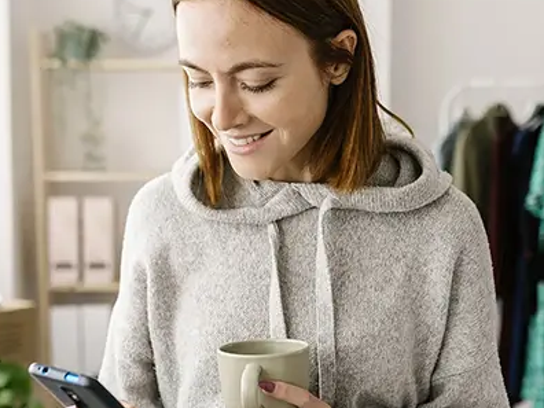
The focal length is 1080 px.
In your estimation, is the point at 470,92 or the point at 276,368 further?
the point at 470,92

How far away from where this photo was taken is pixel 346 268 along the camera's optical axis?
108 cm

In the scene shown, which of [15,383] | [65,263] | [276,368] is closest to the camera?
[276,368]

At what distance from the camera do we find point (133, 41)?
399 centimetres

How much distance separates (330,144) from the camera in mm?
1113

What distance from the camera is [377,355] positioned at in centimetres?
105

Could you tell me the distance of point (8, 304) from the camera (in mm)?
3140

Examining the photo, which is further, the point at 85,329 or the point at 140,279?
the point at 85,329

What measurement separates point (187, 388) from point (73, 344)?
9.31ft

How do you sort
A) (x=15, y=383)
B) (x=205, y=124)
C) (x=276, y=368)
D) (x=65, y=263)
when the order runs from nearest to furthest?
(x=276, y=368), (x=205, y=124), (x=15, y=383), (x=65, y=263)

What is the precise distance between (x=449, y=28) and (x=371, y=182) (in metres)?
3.12

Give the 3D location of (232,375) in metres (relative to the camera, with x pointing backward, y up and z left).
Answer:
(-0.93, -0.15, 0.03)

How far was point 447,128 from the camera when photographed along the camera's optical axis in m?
3.75

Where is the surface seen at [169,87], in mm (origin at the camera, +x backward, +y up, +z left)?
(-4059, 437, 383)

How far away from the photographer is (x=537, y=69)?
4.10 meters

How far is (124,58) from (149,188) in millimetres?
2968

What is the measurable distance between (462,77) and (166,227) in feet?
10.4

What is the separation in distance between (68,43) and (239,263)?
287 centimetres

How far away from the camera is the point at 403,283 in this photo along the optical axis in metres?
1.06

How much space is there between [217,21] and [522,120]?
328 centimetres

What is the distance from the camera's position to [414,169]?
3.71 feet

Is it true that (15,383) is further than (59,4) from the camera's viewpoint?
No

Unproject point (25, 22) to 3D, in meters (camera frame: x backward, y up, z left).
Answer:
(-3.92, 0.66, 0.89)
